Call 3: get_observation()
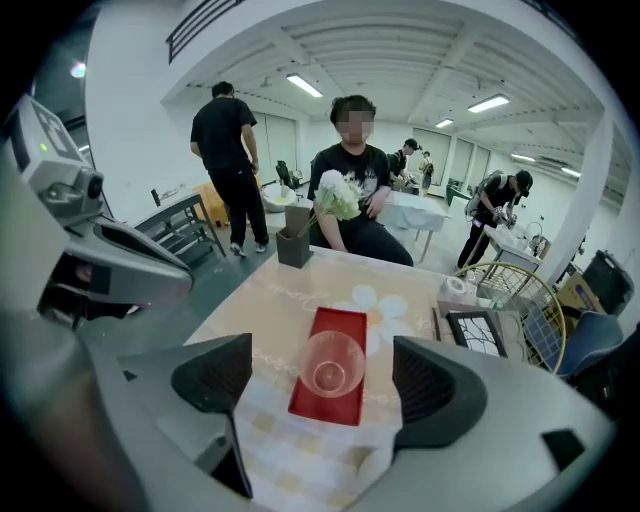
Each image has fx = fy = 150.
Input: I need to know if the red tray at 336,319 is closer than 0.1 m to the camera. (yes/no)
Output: No.
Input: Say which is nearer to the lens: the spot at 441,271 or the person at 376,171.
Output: The person at 376,171 is closest.
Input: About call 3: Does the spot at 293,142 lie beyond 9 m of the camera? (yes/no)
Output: No.
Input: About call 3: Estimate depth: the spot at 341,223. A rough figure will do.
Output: 0.78 m.
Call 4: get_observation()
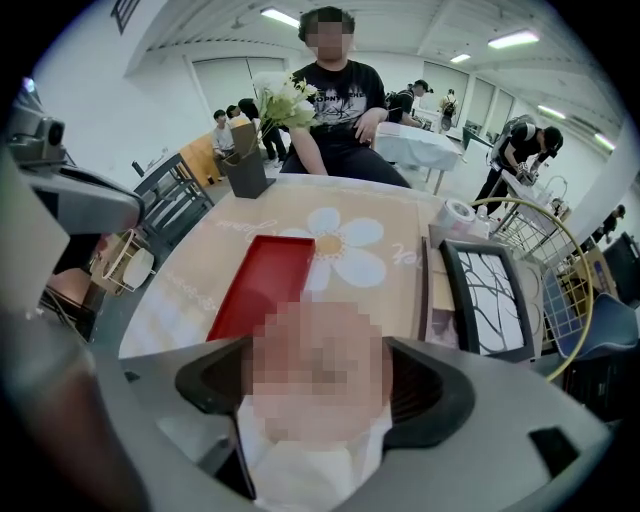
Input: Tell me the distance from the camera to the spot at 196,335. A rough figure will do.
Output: Close to 0.17 m.
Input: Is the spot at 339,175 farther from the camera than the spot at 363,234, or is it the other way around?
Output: The spot at 339,175 is deeper.
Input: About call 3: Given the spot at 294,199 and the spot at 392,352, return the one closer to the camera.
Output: It looks like the spot at 392,352 is nearer.
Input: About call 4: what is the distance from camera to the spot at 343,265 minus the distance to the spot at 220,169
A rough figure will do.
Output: Just about -1.99 m.
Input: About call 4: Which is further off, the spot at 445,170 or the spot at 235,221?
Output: The farther one is the spot at 445,170.
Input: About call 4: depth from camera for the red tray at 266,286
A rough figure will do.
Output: The red tray at 266,286 sits about 0.20 m away.
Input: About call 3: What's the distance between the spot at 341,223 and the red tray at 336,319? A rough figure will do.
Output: Best guess: 0.58 m.
